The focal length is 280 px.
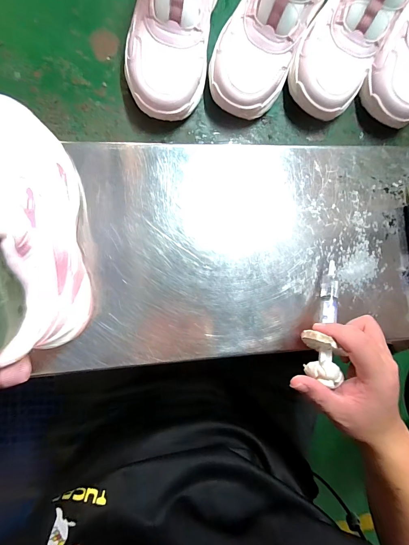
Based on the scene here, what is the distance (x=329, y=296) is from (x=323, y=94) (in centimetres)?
23.1

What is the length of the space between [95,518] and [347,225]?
38.4 centimetres

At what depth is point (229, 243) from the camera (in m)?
0.315

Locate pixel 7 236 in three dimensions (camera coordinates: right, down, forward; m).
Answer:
(-0.125, -0.023, 0.179)

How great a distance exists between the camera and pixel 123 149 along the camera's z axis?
300 mm

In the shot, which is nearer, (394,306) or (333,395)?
(333,395)

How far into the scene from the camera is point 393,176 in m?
0.348

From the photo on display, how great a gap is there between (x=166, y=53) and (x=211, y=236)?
192 millimetres

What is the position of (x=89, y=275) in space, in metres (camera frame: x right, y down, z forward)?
(-0.120, 0.004, 0.295)

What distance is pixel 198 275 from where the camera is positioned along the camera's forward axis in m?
0.312

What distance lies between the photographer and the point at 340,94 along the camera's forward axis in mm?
326

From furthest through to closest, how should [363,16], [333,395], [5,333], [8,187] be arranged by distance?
1. [363,16]
2. [333,395]
3. [8,187]
4. [5,333]

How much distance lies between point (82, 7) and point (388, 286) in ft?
1.604

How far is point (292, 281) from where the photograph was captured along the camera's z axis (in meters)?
0.325

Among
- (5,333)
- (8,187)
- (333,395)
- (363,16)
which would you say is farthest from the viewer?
(363,16)

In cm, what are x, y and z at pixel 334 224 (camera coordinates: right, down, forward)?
(15.3, -5.7, 33.5)

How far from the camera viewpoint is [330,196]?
336mm

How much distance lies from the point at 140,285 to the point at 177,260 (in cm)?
4.7

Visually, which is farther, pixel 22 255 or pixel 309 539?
pixel 309 539

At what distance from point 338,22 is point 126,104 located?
0.251 meters

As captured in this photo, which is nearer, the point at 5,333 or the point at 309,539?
the point at 5,333

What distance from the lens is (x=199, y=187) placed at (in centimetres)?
31.4

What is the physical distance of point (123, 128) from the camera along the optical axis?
33.4 centimetres
